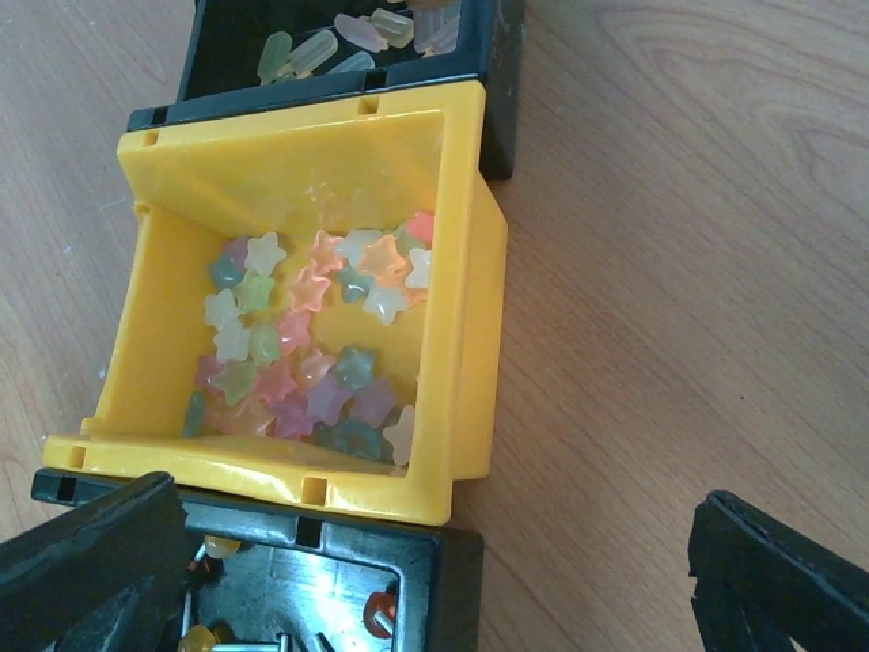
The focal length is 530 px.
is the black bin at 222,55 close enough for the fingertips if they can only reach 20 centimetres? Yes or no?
No.
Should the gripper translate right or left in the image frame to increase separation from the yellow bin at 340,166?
Right.
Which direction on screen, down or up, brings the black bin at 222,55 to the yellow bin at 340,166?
Down.
